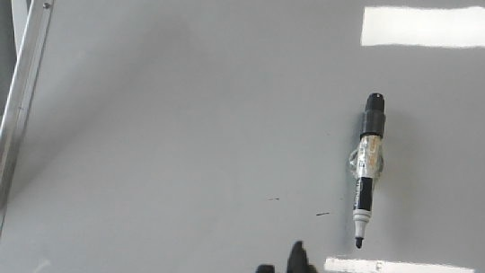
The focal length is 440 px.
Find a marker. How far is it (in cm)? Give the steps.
Pixel: (370, 159)
Opposite edges: (362, 243), (374, 93)
Size in the image = sqrt((374 - 362)^2 + (243 - 93)^2) = 150 px
True size ≈ 13.6 cm
Distance from the camera = focal length * true size / size in the image = 440 * 13.6 / 150 = 39.9 cm
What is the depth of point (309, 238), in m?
0.378
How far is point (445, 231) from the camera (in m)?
0.379
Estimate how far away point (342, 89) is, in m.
0.412
